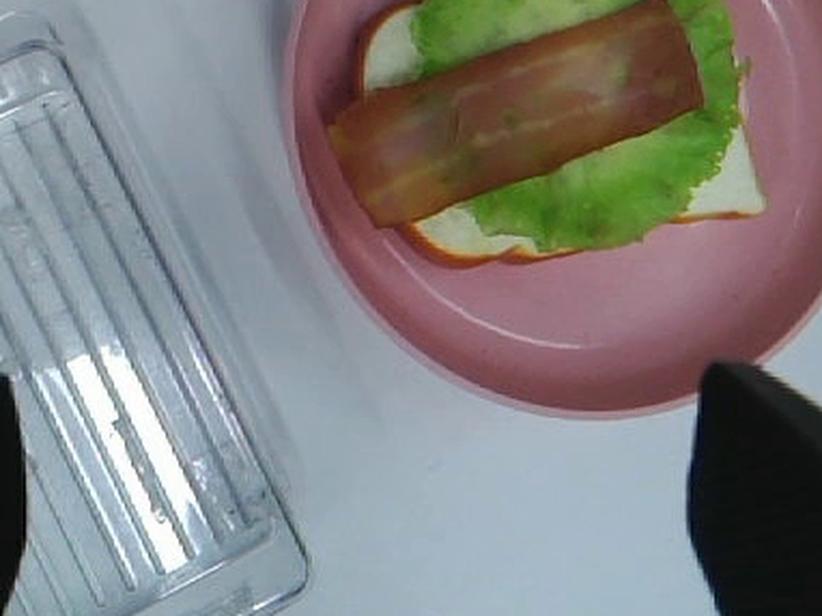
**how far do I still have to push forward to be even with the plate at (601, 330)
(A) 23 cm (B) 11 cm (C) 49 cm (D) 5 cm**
A

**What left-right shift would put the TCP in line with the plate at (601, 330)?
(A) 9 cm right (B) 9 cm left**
A

